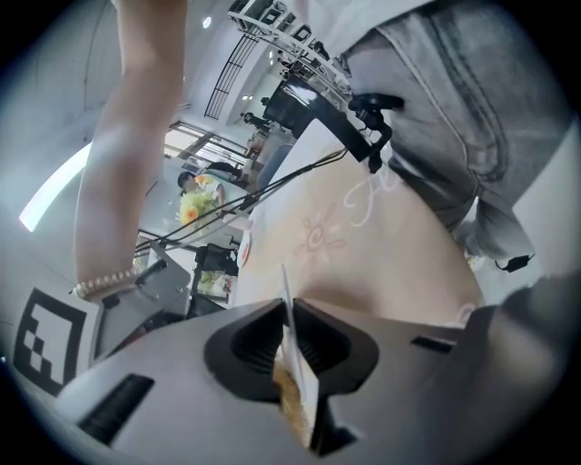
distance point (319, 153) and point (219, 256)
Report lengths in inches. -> 93.2
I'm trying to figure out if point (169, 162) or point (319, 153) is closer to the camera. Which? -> point (319, 153)
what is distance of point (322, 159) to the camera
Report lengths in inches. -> 10.9
